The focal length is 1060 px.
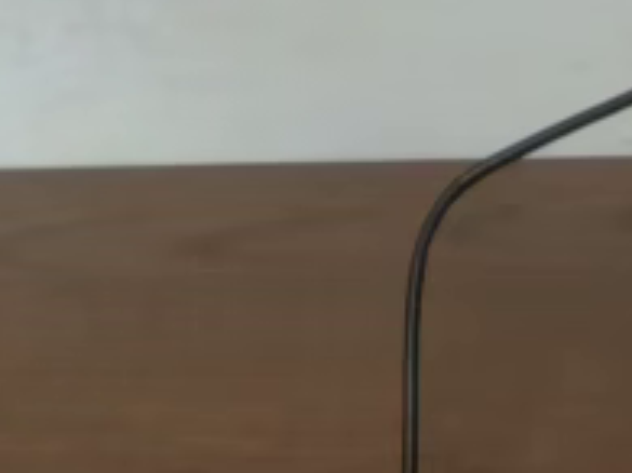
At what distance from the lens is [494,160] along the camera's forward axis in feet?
1.909

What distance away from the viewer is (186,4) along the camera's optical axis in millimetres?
580

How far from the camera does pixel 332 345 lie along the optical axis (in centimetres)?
44.4

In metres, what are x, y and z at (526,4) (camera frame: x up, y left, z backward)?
(0.121, -0.112, -0.558)

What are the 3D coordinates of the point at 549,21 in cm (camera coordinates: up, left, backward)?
(11.3, -12.4, -56.0)

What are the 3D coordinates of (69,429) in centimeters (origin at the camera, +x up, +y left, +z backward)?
(-7.5, 9.4, -40.8)

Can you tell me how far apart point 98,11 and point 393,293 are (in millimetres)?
239

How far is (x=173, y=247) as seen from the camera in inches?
21.15

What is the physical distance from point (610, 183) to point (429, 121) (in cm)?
10.7

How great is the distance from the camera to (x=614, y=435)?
14.58 inches

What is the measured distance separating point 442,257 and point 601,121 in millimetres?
151

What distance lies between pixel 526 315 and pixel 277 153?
0.714 ft

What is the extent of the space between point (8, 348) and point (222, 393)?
109 mm

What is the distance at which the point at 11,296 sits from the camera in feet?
1.666

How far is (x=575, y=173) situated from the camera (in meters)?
0.571

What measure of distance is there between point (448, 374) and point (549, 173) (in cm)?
19.7

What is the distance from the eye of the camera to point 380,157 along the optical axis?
60.8 cm

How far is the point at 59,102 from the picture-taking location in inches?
24.27
